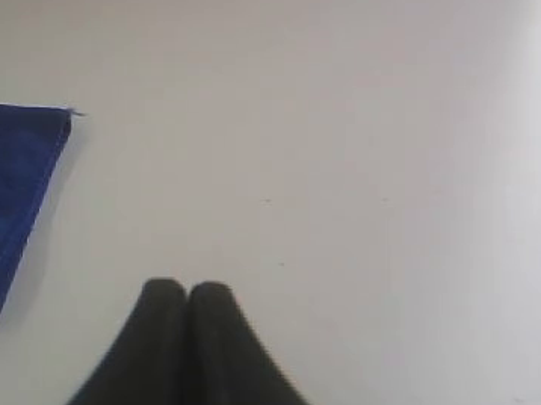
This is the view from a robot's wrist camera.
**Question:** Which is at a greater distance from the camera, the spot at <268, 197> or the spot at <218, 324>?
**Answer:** the spot at <268, 197>

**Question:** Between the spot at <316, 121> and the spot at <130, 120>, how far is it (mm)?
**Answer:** 117 mm

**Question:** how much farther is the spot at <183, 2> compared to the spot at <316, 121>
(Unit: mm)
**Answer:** 128 mm

